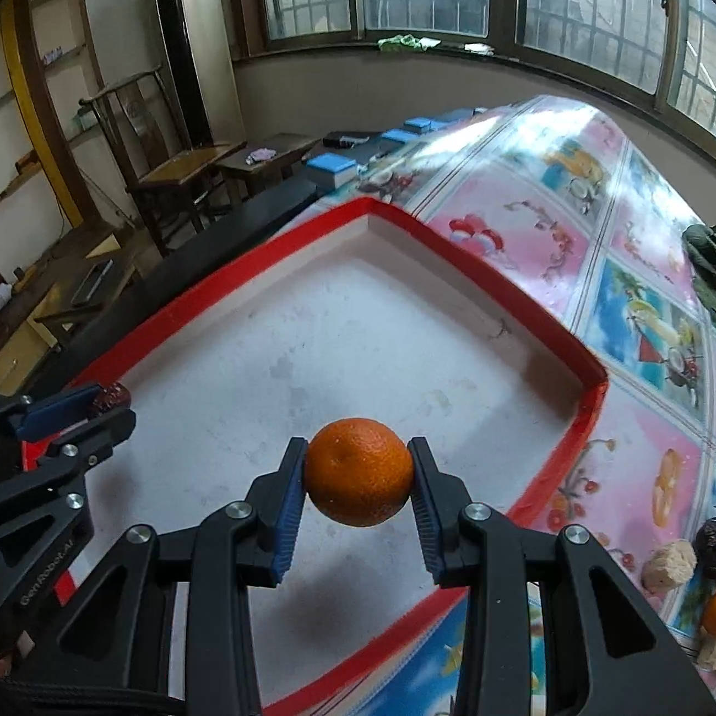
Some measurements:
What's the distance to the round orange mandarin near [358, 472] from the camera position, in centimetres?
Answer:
9.2 cm
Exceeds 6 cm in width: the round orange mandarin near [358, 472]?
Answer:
no
